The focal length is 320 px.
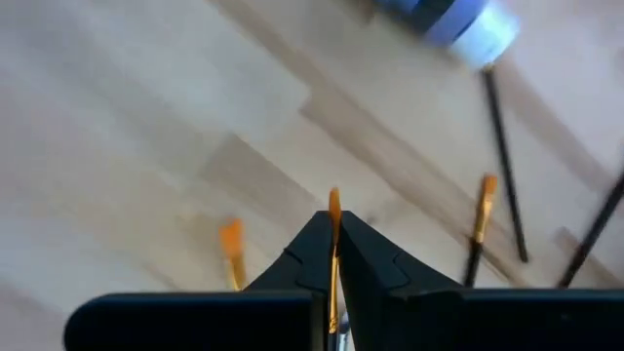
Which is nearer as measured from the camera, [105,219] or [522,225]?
[105,219]

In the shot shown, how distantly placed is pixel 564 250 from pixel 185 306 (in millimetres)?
257

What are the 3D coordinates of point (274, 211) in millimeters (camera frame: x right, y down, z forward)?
(-20, 21, 177)

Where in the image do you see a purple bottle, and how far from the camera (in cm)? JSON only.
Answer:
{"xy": [458, 22], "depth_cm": 14.3}

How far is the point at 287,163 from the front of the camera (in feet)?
0.566

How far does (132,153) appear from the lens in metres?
0.160

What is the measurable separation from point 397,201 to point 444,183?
1.20 inches

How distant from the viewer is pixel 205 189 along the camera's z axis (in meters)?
0.169

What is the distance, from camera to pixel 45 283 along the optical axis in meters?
0.165

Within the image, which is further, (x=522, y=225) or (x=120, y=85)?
(x=522, y=225)

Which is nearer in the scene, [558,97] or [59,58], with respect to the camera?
[59,58]

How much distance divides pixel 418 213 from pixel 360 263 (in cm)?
12.7

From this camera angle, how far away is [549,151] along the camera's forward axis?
7.65 inches

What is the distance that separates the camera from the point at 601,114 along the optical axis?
194 mm

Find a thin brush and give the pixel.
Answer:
(332, 255)

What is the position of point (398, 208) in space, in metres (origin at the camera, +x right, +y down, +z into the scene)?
(0.052, 0.021, 0.187)

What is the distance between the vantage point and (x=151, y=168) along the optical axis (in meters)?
0.163

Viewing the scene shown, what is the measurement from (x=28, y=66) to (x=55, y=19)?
26 millimetres

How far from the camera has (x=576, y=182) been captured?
0.201 meters
